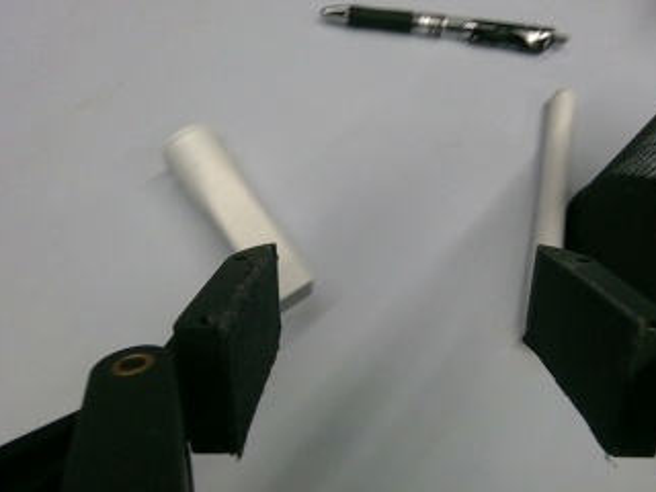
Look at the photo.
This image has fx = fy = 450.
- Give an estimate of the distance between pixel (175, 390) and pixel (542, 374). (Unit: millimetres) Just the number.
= 166
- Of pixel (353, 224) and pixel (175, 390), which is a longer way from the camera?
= pixel (353, 224)
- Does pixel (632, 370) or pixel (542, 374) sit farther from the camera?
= pixel (542, 374)
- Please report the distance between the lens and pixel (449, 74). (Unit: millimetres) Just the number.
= 252
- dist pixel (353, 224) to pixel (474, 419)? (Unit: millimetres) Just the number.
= 100
